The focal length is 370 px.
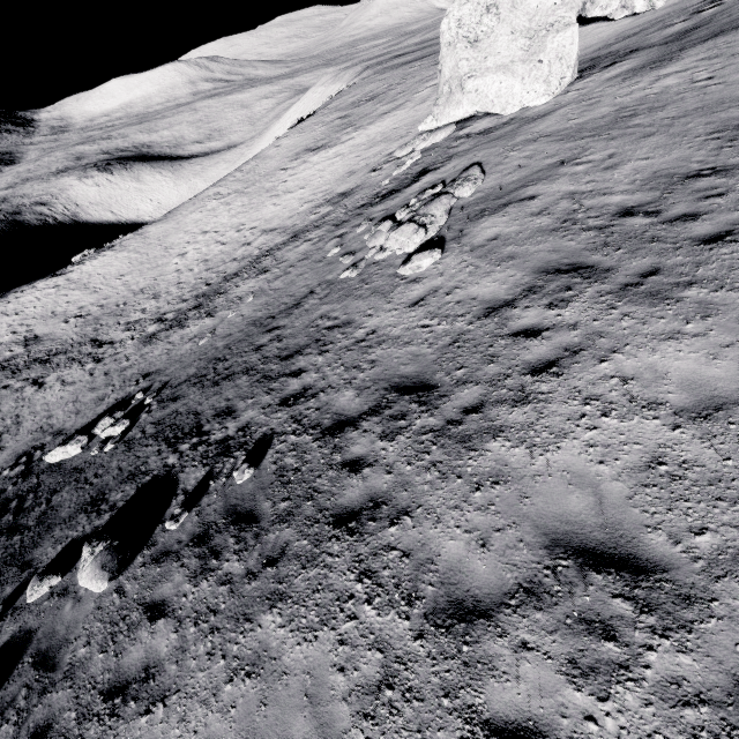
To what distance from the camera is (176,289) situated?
28.2 m

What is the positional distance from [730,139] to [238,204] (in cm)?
3506

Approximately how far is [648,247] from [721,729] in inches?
291

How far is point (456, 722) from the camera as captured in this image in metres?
3.68

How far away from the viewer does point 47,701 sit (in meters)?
5.93

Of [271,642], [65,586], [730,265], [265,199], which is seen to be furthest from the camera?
[265,199]

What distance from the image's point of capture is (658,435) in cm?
480

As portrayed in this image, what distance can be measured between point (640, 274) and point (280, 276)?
50.1 feet

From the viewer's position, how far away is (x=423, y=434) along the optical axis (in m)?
6.51

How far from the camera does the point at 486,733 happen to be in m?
3.54

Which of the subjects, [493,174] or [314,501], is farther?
[493,174]

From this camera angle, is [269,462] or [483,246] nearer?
[269,462]

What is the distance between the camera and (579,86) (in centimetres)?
1600

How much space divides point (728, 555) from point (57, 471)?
18.1 metres

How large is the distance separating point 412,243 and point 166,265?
29.5m

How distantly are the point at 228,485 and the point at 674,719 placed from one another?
752 cm

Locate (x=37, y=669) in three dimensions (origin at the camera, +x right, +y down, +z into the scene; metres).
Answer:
(-5.89, 5.32, 6.55)

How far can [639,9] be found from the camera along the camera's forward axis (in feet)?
67.1

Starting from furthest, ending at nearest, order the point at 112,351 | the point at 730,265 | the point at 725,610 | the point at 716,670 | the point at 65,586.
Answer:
the point at 112,351 → the point at 65,586 → the point at 730,265 → the point at 725,610 → the point at 716,670

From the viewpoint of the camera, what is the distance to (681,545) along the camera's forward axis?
3.94 meters

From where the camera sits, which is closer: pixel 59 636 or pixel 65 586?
pixel 59 636

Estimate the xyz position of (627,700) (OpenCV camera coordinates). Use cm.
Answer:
(232, 297, 332)

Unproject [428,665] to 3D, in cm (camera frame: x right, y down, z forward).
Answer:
(66, 329, 410)
